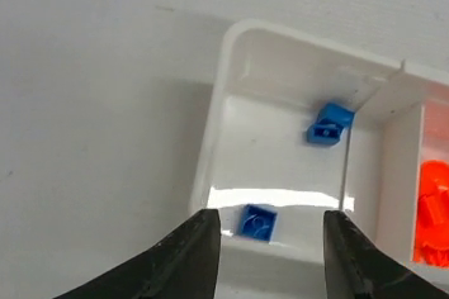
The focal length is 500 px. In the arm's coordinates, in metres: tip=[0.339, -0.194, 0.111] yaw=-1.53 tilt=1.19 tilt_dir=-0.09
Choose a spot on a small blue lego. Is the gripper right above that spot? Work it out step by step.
Small blue lego: at (256, 223)
Spot straight below the gripper: (244, 240)
Error right in the picture ≈ 0.018 m
Error up in the picture ≈ 0.015 m
Picture right, in the arm's axes = (cos(yaw), sin(yaw)) = (cos(-1.53), sin(-1.53)) = (0.041, -0.999)
Picture up, in the arm's axes = (-sin(yaw), cos(yaw)) = (0.999, 0.041)
Move = error right · picture right + error up · picture up = 0.018 · (0.041, -0.999) + 0.015 · (0.999, 0.041) = (0.016, -0.017) m
New position = tip + move = (0.339, -0.194) + (0.016, -0.017) = (0.355, -0.211) m
Length of the move = √(0.016² + (-0.017)²) = 0.023 m
Lined up (within 0.02 m)? 0.023 ≥ 0.02, so no
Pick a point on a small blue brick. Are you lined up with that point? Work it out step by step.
Small blue brick: at (335, 114)
Spot straight below the gripper: (244, 240)
Error right in the picture ≈ 0.056 m
Error up in the picture ≈ 0.073 m
Picture right, in the arm's axes = (cos(yaw), sin(yaw)) = (cos(-1.53), sin(-1.53)) = (0.041, -0.999)
Picture up, in the arm's axes = (-sin(yaw), cos(yaw)) = (0.999, 0.041)
Move = error right · picture right + error up · picture up = 0.056 · (0.041, -0.999) + 0.073 · (0.999, 0.041) = (0.075, -0.053) m
New position = tip + move = (0.339, -0.194) + (0.075, -0.053) = (0.414, -0.247) m
Length of the move = √(0.075² + (-0.053)²) = 0.092 m
Lined up (within 0.02 m)? 0.092 ≥ 0.02, so no
